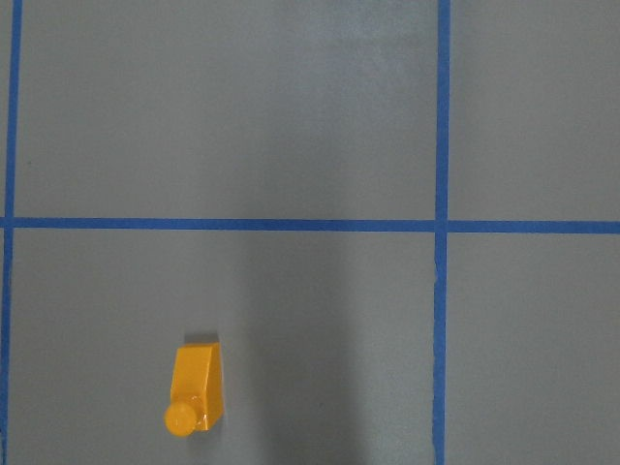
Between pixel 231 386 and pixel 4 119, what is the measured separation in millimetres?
331

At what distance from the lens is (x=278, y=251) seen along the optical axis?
1.274 ft

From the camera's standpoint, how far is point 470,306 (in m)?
0.37

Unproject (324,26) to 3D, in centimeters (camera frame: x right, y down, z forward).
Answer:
(1.1, -17.6, 38.6)

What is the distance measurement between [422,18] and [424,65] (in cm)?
3.9

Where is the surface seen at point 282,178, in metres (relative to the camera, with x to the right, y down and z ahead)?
(-0.025, -0.045, 0.389)

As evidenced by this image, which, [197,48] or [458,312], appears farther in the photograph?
[197,48]

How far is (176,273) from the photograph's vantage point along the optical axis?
400 millimetres

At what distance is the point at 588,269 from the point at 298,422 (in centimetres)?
26.8

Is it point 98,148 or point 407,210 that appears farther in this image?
point 98,148

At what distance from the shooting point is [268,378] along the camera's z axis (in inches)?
15.27

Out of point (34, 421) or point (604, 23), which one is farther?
point (34, 421)

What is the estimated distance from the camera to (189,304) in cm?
39.8

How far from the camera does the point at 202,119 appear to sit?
39.9cm

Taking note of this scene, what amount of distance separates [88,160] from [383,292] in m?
0.29

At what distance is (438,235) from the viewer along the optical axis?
0.37 m

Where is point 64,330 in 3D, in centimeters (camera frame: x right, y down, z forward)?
(-22.9, 9.2, 41.4)

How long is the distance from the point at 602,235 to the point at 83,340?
453 millimetres

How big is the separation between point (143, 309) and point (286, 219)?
0.15 m

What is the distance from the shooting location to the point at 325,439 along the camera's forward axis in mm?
380

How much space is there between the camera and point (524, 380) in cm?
35.9
